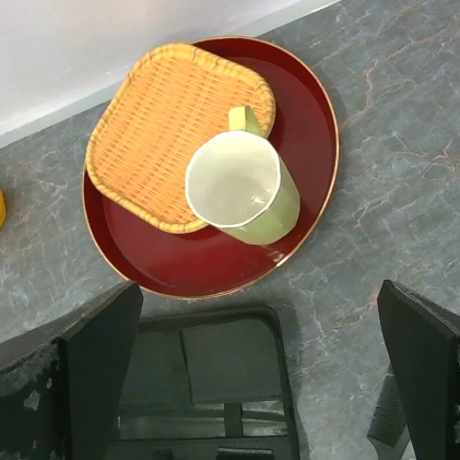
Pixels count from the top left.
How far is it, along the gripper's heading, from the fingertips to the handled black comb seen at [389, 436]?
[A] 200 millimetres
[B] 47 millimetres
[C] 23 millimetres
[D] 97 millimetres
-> C
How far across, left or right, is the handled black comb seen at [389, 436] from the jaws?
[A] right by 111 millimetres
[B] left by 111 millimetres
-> A
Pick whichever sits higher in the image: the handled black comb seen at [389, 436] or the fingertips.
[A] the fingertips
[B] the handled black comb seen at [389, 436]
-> A
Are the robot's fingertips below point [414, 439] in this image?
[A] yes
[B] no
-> B
